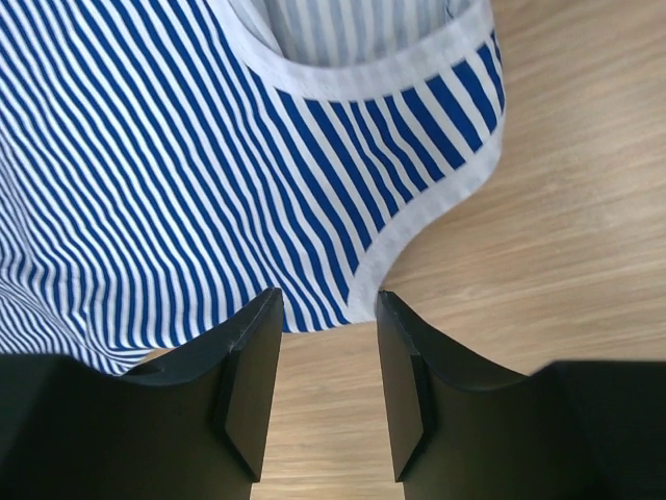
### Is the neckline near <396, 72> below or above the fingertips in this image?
Above.

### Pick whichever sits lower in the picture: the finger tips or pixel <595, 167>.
The finger tips.

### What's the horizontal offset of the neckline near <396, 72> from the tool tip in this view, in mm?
Right: 27 mm.

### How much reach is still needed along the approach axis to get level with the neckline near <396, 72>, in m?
0.073 m.

